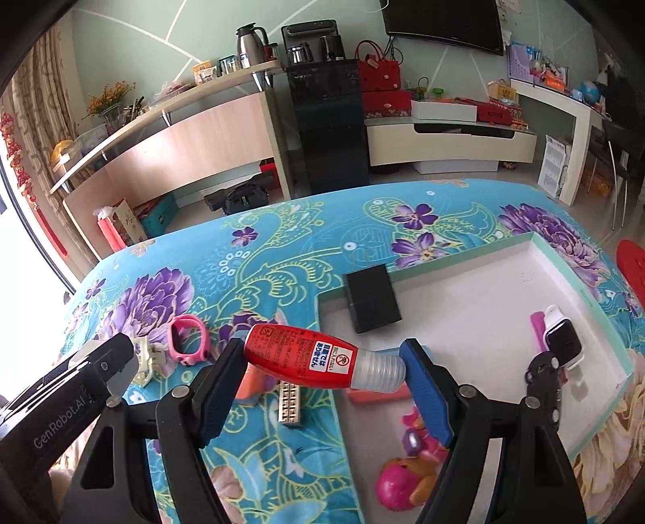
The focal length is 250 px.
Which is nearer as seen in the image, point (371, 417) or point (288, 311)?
point (371, 417)

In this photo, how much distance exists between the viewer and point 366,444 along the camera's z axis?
150 millimetres

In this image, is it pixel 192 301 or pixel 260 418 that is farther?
pixel 192 301

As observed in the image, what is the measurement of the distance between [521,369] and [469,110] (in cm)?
153.5

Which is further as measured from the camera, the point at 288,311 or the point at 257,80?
the point at 257,80

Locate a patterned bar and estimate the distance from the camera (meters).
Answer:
[290,405], 0.169 meters

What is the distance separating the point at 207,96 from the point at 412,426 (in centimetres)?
171.6

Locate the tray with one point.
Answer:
[577,285]

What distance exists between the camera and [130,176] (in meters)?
1.153

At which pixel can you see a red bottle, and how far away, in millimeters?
(306, 356), 103 millimeters

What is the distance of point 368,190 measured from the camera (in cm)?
38.7

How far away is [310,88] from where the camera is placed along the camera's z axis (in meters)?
0.878

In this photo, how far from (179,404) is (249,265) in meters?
0.259

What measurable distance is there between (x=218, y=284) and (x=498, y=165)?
195.1 centimetres

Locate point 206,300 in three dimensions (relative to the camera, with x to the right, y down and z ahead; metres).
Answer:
(-0.141, 0.029, 0.279)

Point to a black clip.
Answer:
[544,372]

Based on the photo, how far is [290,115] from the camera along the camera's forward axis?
3.887 feet

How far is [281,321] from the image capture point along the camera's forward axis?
24.9 cm

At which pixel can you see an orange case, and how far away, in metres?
[252, 382], 0.187 metres

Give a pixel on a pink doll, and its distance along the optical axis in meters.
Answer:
[407,479], 0.101 meters

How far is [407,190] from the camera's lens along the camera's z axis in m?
0.365

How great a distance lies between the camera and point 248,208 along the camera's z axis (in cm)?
119.6

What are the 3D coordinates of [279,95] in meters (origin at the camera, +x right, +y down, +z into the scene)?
(-0.233, -1.011, 1.089)
